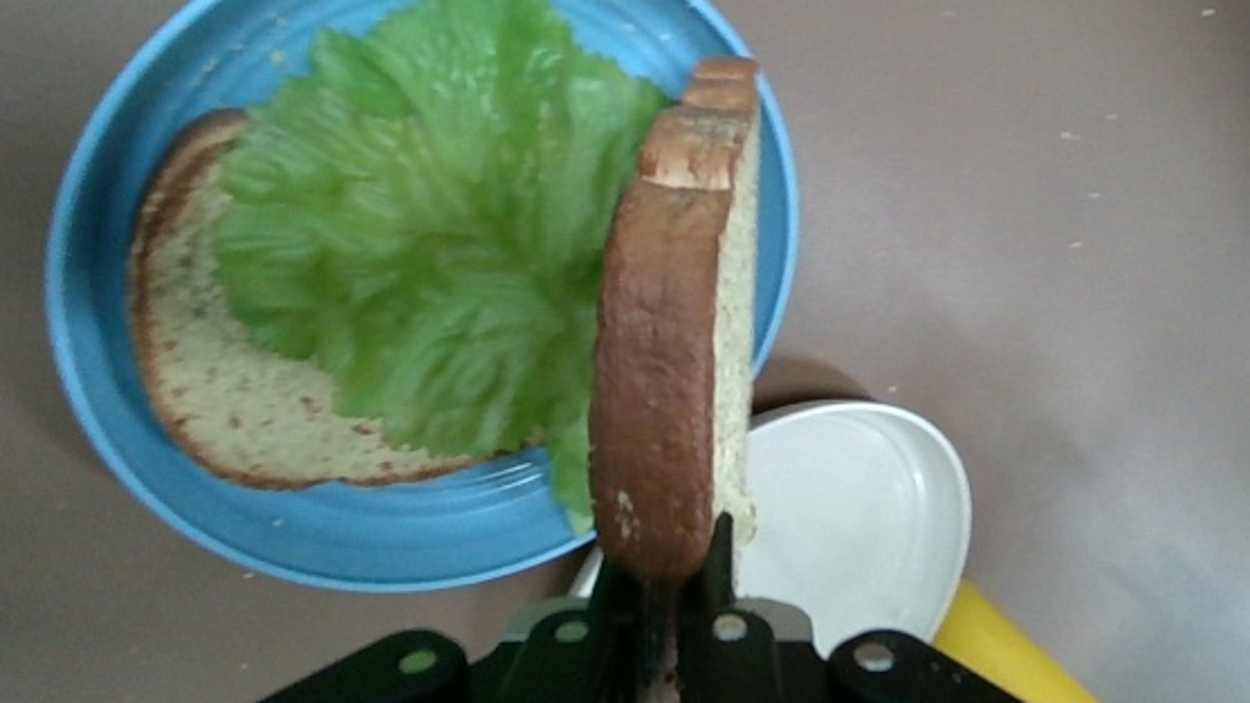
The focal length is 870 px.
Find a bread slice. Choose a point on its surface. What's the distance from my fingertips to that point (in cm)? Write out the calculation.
Where the fingertips would meet: pixel (671, 563), depth ≈ 16.4 cm
Bread slice: pixel (669, 409), depth ≈ 12.7 cm
Ahead = object depth − fingertip depth = 12.7 − 16.4 = -3.7 cm
Right of the fingertips ≈ 0.2 cm
Down from the fingertips ≈ -3.7 cm
Total distance = √(ahead² + right² + down²) = √((-3.7)² + 0.2² + (-3.7)²) = 5.2 cm
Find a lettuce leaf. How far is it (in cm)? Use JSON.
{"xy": [427, 185], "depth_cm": 21.8}
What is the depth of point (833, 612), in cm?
40.2
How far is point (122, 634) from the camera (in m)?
0.252
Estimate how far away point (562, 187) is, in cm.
22.7
